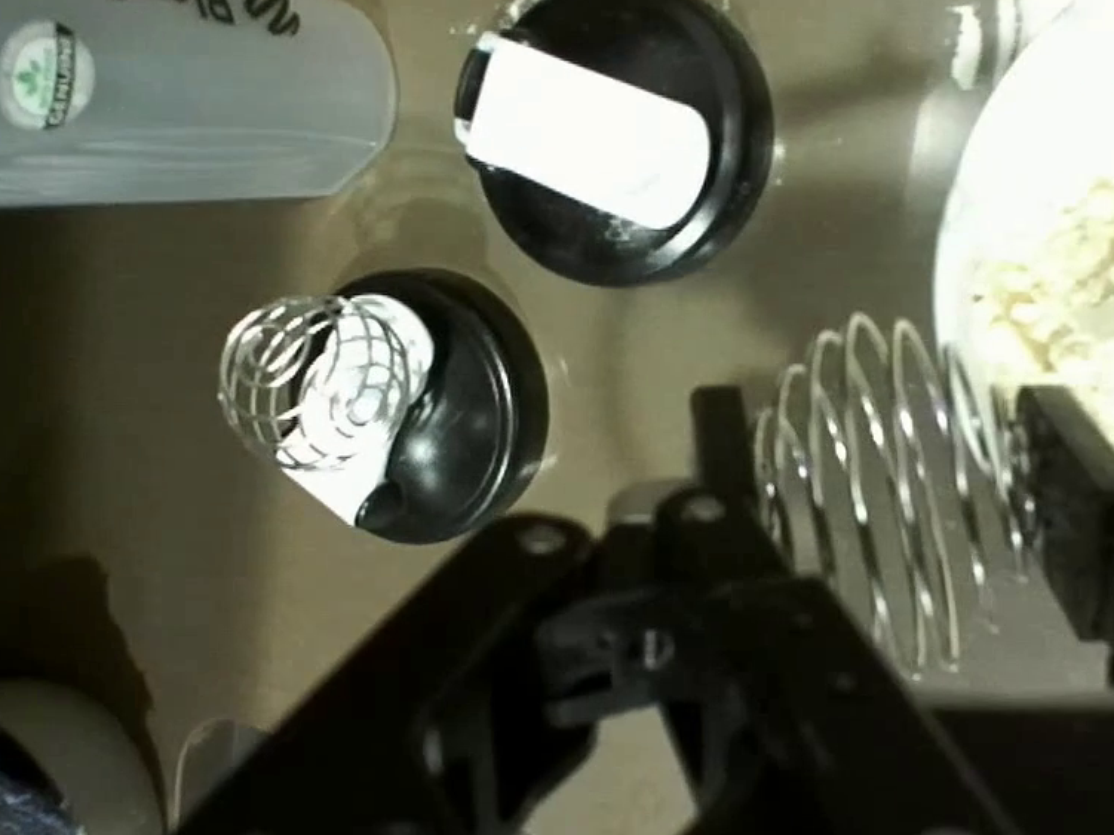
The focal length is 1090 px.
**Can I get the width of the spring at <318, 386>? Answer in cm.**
About 5.8 centimetres

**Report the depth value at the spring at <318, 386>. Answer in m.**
About 0.344 metres

